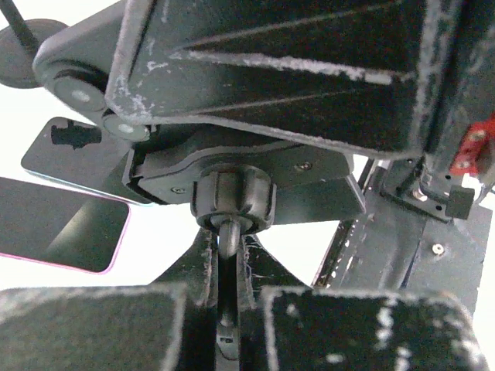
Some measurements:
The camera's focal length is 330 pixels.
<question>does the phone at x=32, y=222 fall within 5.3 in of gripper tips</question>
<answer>No</answer>
